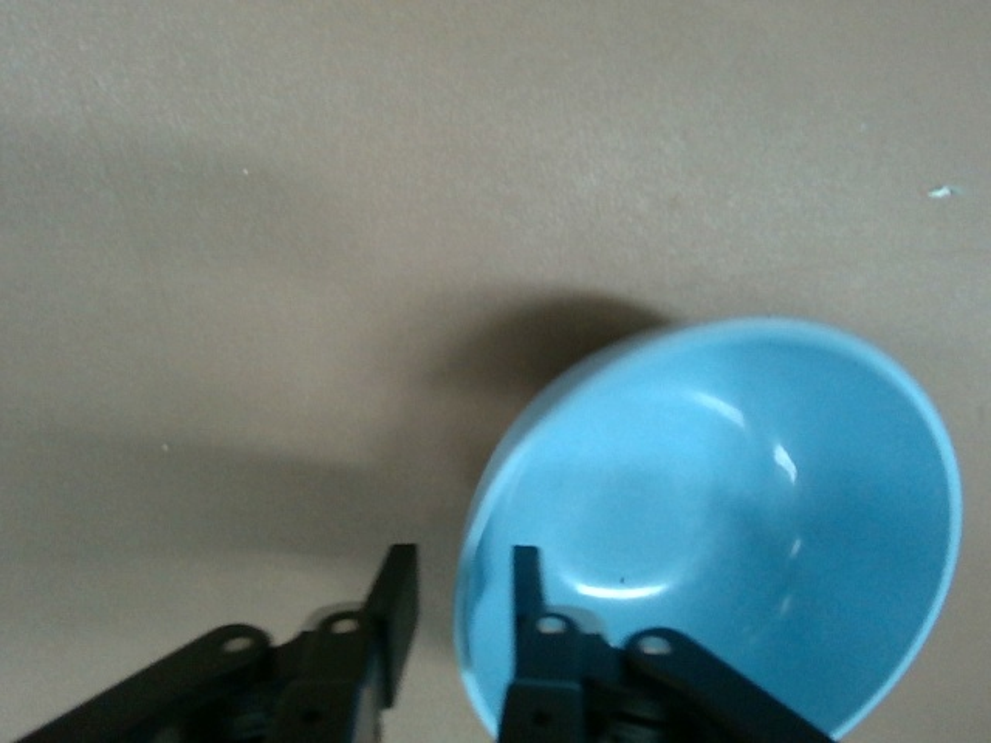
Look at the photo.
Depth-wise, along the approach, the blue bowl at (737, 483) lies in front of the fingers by 2.5 cm.
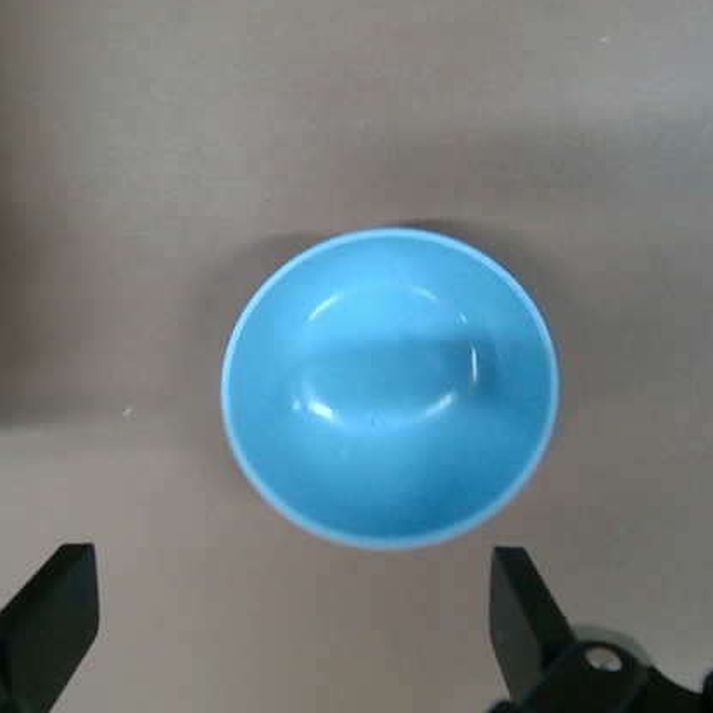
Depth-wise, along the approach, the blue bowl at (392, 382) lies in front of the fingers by 14.6 cm.
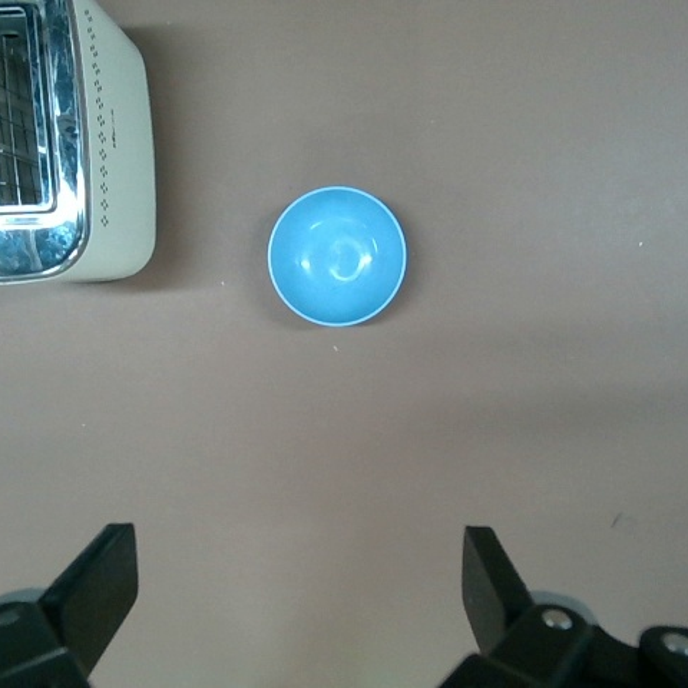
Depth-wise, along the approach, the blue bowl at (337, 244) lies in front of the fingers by 42.3 cm.
